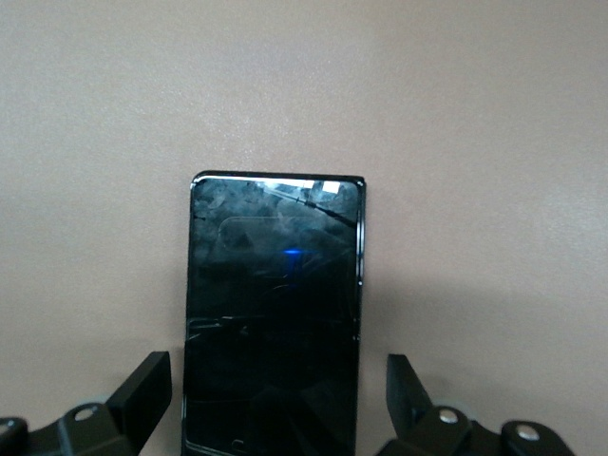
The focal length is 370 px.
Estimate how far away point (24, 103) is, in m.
0.158
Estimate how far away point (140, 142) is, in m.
0.159
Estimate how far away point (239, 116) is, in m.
0.160
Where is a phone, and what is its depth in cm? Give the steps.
Location: (274, 313)
Edges: (186, 312), (359, 319)
Size in pixels = √((359 − 186)² + (319 − 312)²) = 173 px
True size ≈ 7.1 cm
Distance from the camera = focal length × true size / size in pixels = 370 × 7.1 / 173 = 15.2 cm
